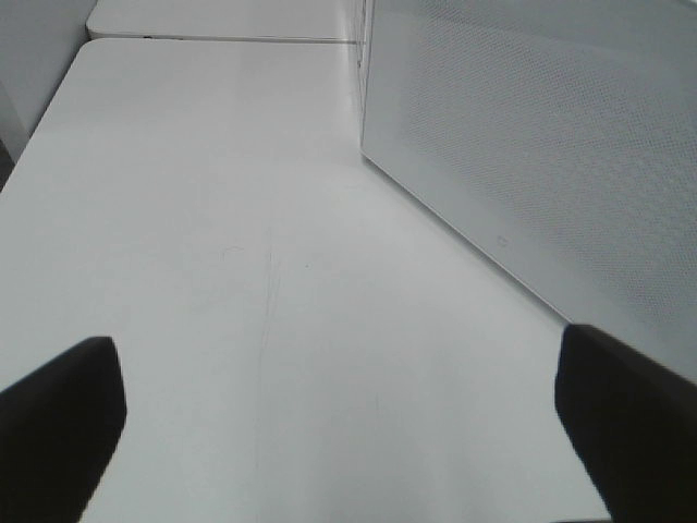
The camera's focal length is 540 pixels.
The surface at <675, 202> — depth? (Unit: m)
0.307 metres

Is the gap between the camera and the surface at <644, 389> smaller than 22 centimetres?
Yes

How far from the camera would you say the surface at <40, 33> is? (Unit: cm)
58.6 centimetres

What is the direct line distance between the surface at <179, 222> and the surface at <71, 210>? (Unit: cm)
9.9 centimetres

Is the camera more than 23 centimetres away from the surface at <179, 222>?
Yes

